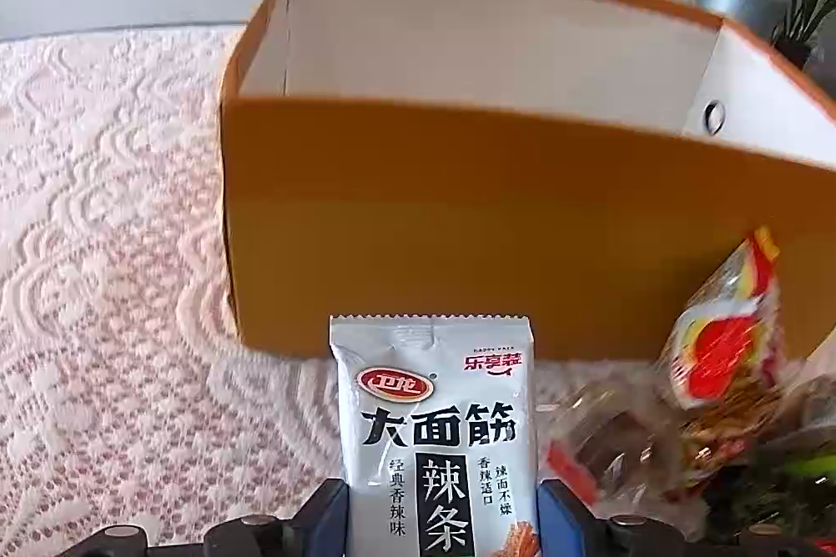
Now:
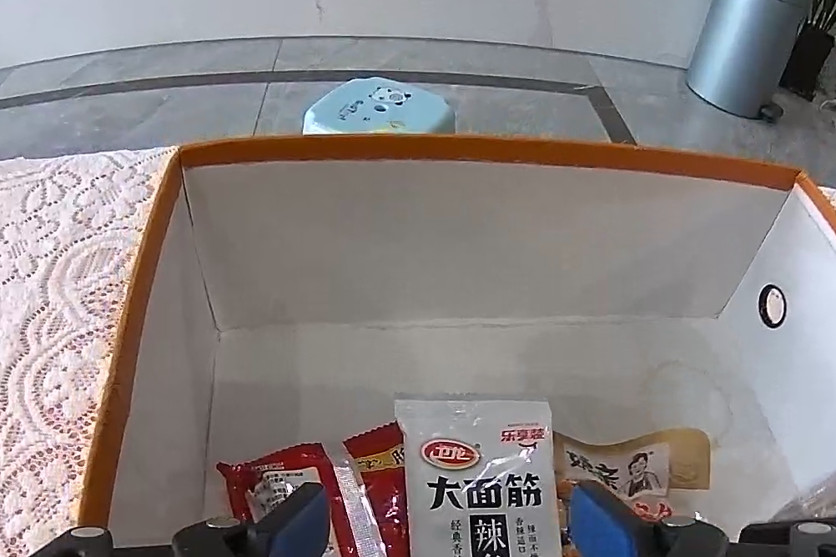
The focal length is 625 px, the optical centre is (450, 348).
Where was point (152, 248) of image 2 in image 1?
out of view
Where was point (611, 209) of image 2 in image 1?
[589, 30]
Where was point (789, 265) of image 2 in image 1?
[726, 85]
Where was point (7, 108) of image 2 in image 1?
hidden
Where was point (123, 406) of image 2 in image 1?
[266, 28]
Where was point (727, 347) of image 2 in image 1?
hidden
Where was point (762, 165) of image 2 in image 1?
[698, 9]
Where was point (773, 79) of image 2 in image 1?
hidden
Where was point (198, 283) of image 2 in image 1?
[286, 51]
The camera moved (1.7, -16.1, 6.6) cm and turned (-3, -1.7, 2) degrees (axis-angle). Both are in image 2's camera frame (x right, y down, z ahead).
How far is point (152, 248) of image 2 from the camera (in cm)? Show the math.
Same point in image 1: out of view, so can't triangulate
Estimated depth ≈ 19.2 cm
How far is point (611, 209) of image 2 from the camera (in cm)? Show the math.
Same point in image 1: (589, 30)
Lens distortion: too large to triangulate
Estimated depth ≈ 27.5 cm
